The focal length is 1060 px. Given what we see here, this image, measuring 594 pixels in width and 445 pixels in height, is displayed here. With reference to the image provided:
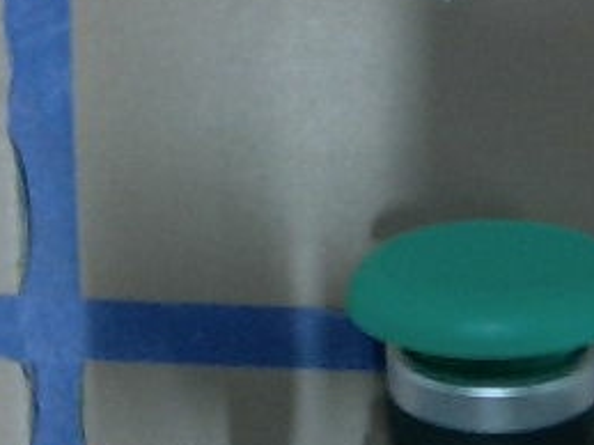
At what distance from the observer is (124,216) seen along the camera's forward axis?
16.7 cm

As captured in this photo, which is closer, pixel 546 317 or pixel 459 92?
pixel 546 317

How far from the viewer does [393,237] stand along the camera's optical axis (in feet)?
0.53

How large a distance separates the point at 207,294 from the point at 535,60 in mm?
61

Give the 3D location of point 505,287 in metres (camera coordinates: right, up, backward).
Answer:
(0.026, -0.008, -0.133)

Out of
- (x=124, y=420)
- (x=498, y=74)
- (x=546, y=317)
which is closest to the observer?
(x=546, y=317)

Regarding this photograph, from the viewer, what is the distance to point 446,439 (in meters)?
0.13

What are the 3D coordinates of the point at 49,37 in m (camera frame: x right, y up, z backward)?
(-0.036, 0.027, -0.162)

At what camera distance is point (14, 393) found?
177 millimetres

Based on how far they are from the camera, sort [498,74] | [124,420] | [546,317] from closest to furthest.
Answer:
1. [546,317]
2. [498,74]
3. [124,420]

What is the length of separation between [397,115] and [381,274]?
0.03 meters

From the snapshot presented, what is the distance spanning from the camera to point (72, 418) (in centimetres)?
17.6

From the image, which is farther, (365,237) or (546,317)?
(365,237)

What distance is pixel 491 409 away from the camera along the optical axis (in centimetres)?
13.0

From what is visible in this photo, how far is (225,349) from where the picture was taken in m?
0.17

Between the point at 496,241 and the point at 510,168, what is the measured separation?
0.01 m

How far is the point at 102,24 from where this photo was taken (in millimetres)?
160

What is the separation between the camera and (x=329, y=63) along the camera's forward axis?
0.16 metres

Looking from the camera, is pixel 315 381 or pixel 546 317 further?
pixel 315 381

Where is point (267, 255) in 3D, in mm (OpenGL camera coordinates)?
(-4, -5, -164)

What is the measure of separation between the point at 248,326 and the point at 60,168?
0.04 meters

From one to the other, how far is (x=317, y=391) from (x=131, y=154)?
46mm
